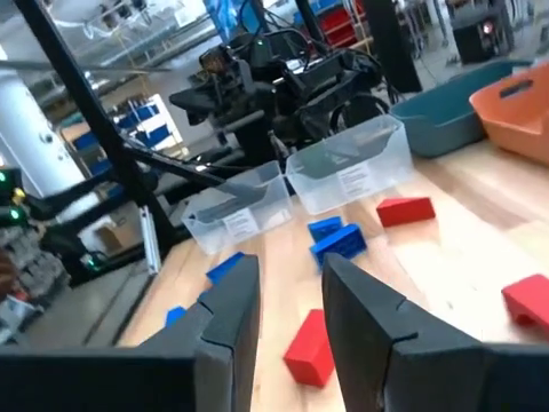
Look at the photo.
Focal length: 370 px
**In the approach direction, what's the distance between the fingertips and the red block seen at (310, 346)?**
6.1 in forward.

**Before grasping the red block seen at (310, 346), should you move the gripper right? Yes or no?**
yes

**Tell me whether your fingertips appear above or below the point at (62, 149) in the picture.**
Below.

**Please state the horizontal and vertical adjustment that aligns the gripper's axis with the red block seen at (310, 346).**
1.5 in right, then 6.3 in down.

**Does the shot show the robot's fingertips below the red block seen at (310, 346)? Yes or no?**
No.

